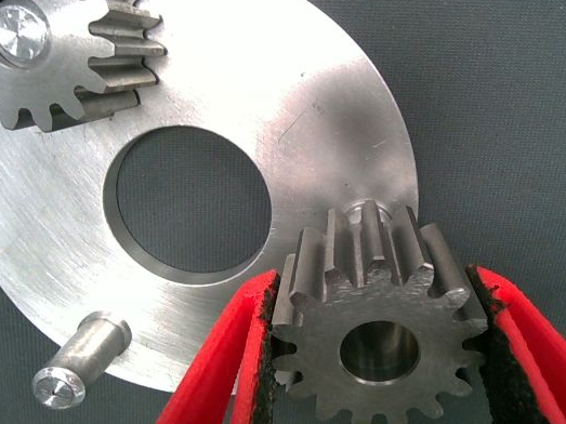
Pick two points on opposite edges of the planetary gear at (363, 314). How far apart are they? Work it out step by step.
Physical size ≈ 3.9 cm
Endpoints: (278, 299), (477, 335)
Size in the image = √((477 - 278)² + (335 - 299)²) = 202 px
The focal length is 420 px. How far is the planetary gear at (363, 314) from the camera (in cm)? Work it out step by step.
Depth = focal length · physical size / size in the image = 420 · 3.9 / 202 = 8.1 cm
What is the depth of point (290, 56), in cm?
11.4
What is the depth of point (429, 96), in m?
0.122
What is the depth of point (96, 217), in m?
0.127
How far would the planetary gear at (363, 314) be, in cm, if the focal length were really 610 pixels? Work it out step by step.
Depth = focal length · physical size / size in the image = 610 · 3.9 / 202 = 11.8 cm
